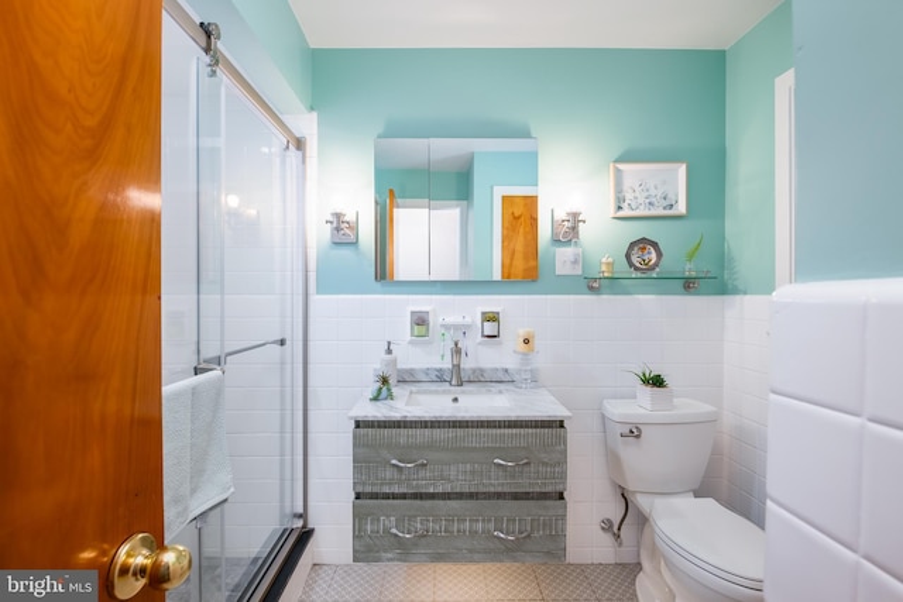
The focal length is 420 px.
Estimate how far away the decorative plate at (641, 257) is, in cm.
201.0
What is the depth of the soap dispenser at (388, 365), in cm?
192.1
